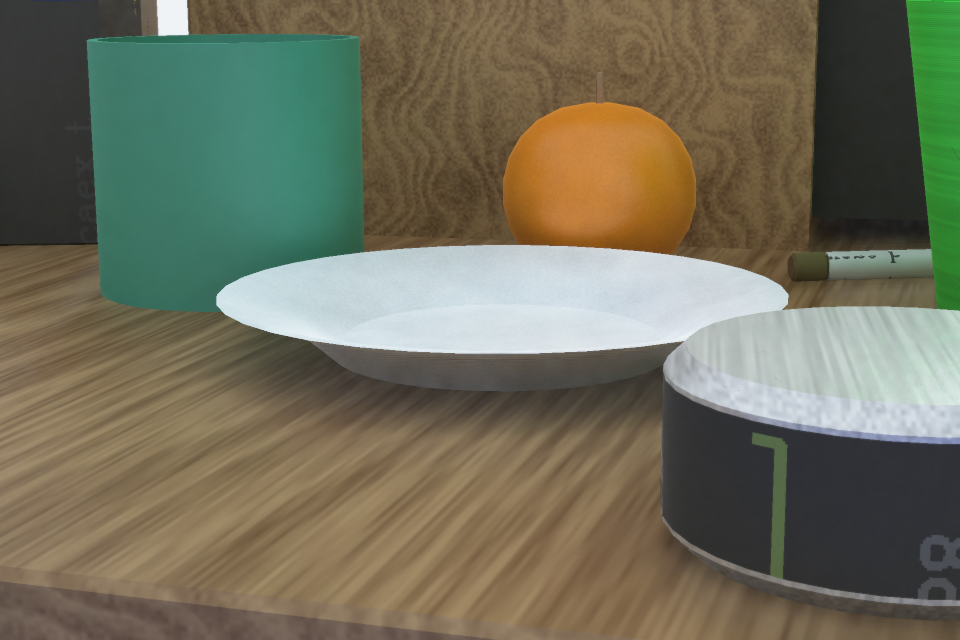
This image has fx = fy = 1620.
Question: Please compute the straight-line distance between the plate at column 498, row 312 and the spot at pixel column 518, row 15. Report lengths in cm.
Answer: about 17.9 cm

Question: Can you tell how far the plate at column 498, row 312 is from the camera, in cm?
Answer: about 47.4 cm

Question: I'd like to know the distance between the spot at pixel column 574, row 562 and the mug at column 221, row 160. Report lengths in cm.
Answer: about 24.4 cm

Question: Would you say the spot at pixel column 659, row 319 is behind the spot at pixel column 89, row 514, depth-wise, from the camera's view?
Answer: yes

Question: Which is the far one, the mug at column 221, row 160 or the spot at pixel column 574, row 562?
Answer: the mug at column 221, row 160

